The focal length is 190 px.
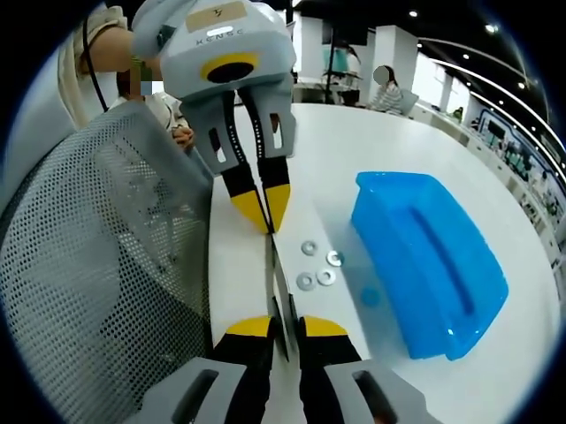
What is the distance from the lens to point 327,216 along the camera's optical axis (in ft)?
0.63

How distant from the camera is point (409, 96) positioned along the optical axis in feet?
4.24

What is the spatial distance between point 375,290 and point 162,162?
9.46 inches

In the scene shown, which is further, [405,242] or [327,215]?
[327,215]

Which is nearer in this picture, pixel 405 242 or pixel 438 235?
pixel 405 242

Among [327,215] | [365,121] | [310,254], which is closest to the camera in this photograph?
[310,254]

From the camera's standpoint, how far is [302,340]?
3.24 inches

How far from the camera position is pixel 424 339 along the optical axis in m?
0.08

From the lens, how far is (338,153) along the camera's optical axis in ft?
0.96

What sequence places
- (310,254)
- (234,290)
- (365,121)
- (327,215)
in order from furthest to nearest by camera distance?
(365,121) > (327,215) > (310,254) > (234,290)

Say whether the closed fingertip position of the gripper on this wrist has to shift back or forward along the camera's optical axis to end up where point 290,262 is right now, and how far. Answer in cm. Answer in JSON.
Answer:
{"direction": "forward", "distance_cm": 3.0}

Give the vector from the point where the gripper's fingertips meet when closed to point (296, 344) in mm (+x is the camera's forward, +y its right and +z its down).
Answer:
(-15, 4, 20)

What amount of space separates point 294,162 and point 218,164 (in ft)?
0.52

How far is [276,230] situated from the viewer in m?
0.17

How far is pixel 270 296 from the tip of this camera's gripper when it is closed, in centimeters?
2.0

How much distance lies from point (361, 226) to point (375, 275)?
4.9 cm

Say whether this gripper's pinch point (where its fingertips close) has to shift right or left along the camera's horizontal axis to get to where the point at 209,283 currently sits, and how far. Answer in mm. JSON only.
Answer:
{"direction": "left", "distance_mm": 66}

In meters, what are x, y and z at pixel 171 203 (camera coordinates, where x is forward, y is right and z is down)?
(0.165, -0.117, -0.023)

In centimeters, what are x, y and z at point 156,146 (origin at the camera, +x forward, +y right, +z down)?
(14.9, -13.6, -8.5)

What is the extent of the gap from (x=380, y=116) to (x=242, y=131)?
56.3 cm

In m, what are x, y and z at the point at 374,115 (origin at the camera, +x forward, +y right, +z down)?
(0.561, 0.341, -0.425)

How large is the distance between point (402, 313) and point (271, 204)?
139 millimetres

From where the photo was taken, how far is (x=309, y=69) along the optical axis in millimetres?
2737

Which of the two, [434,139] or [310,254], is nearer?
[310,254]

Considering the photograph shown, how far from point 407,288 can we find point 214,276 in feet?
0.49

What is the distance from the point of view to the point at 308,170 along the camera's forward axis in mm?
251

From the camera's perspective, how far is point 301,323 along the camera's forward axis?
96 mm
